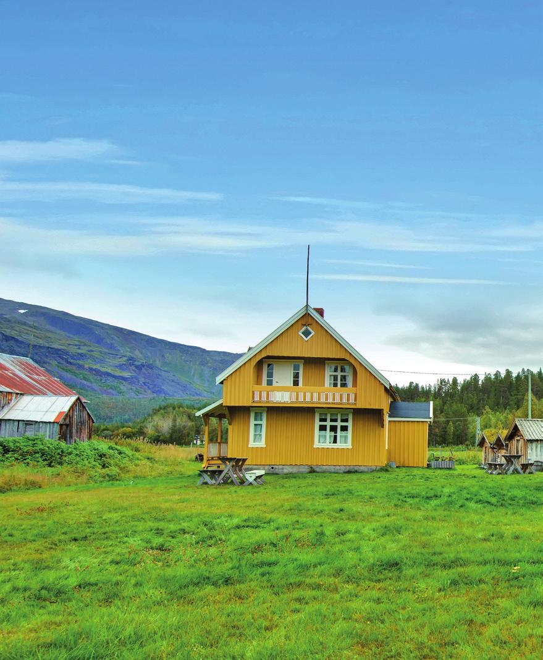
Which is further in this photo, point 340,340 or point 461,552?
point 340,340

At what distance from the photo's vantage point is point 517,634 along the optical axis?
7066 mm

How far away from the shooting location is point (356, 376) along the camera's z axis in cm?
3425

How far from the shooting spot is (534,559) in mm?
10344

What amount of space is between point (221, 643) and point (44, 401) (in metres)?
45.5

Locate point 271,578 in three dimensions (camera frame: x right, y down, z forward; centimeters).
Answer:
(0, 388, 966)

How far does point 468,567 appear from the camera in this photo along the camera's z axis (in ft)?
32.7

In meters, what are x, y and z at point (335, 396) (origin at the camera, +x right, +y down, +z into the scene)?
(3.37, 3.52, 32.72)

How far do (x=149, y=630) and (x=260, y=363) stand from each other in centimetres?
2732

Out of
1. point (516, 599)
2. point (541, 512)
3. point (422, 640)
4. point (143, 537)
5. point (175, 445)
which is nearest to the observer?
point (422, 640)

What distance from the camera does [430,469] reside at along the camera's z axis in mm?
35812

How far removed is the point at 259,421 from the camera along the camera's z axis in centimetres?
3384

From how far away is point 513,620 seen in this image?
7512 millimetres

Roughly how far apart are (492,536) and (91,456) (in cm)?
3141

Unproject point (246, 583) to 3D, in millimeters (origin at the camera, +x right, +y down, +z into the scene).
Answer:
(-388, 3880, 9445)

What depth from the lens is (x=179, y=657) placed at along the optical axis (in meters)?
6.67

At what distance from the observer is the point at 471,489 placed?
20.8m

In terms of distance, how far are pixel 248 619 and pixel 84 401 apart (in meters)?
48.5

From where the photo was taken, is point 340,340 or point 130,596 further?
point 340,340

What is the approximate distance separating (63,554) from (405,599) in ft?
21.8

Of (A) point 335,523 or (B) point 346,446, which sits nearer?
(A) point 335,523

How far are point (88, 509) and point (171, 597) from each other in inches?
385

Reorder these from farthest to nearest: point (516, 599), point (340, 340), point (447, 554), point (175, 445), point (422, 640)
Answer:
point (175, 445)
point (340, 340)
point (447, 554)
point (516, 599)
point (422, 640)
